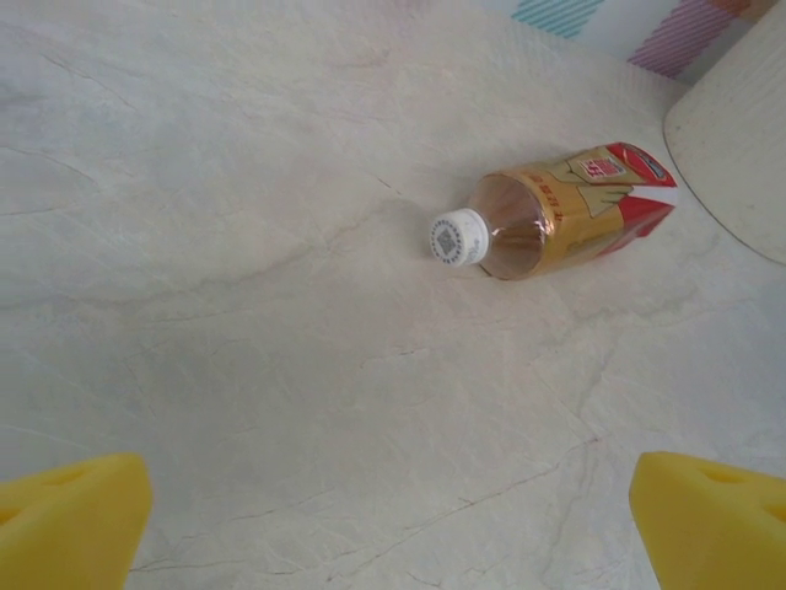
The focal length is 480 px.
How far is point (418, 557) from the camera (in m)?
0.209
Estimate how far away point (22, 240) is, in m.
0.204
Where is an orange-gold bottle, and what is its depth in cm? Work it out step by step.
Pixel: (536, 218)
Endpoints: (540, 163), (566, 264)
Size in pixels = √((566 − 540)² + (264 − 163)²) = 104 px
Real size ≈ 6.0 cm
Distance from the camera = focal length × real size ÷ size in pixels = 480 × 6.0 ÷ 104 = 27.7 cm
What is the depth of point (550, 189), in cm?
26.4
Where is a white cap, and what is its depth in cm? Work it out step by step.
Pixel: (459, 232)
Endpoints: (430, 243), (488, 232)
Size in pixels = √((488 − 430)² + (243 − 232)²) = 59 px
Real size ≈ 3.3 cm
Distance from the camera = focal length × real size ÷ size in pixels = 480 × 3.3 ÷ 59 = 26.8 cm
